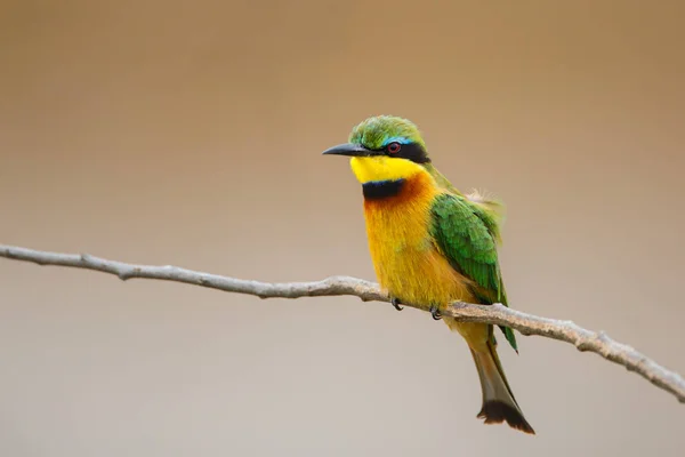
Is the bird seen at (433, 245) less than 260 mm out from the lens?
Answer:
No.
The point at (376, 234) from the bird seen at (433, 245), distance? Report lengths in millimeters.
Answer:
24 mm.
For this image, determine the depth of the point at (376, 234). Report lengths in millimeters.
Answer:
486 mm.
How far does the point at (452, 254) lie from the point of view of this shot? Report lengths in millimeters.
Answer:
484 mm.
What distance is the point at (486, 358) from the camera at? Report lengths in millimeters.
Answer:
502 mm.
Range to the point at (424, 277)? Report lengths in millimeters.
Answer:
476 mm.
